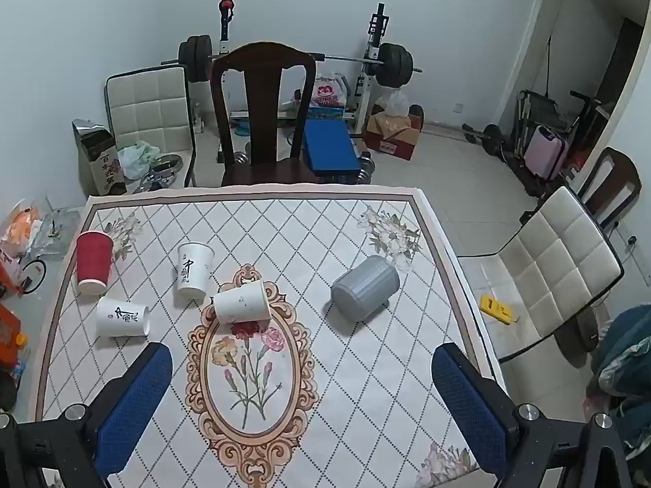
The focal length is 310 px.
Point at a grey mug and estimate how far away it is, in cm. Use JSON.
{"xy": [365, 287], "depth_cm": 50.9}
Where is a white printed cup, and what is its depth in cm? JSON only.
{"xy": [194, 271], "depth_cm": 52.5}
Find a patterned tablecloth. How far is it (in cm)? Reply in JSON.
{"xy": [354, 417], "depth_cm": 44.6}
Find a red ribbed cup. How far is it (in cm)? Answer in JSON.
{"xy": [93, 263], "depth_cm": 50.9}
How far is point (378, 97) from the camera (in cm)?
204.0
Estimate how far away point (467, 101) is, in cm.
234.7
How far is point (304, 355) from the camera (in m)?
0.508
